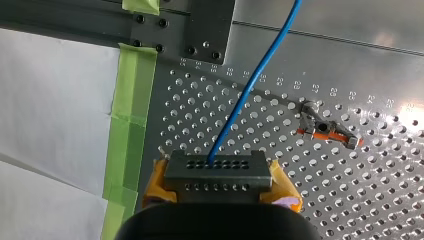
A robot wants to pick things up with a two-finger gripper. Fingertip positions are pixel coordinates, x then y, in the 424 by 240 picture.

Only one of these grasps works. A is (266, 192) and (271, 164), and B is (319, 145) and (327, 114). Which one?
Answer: B

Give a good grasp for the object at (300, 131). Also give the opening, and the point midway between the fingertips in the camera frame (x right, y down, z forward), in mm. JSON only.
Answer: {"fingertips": [[316, 147], [325, 108]], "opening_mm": 29, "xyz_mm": [78, 0, 217]}

